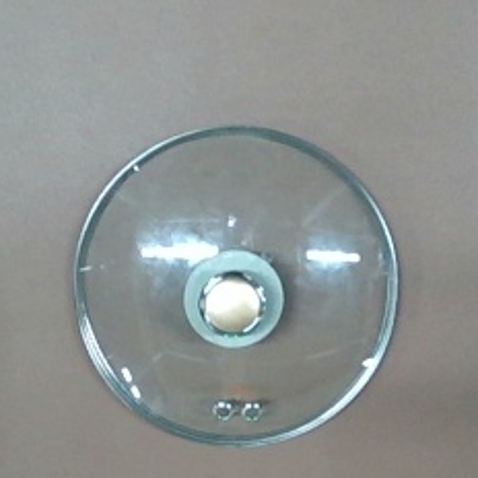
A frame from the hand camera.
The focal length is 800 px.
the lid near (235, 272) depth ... 55.0 cm
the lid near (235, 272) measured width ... 24.0 cm
